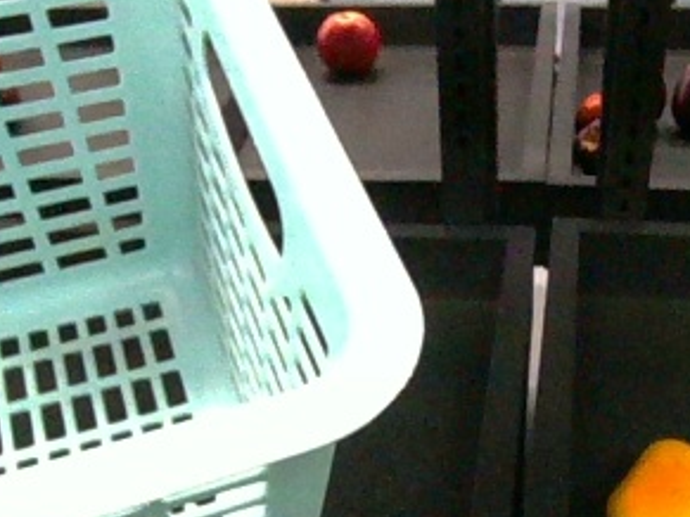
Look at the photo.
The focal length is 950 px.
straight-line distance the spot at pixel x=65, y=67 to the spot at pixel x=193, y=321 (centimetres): 13
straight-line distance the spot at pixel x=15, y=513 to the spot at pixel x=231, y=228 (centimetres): 20
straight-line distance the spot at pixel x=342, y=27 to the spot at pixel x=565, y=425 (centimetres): 98
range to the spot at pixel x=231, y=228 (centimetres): 38
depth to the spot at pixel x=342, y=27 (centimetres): 148
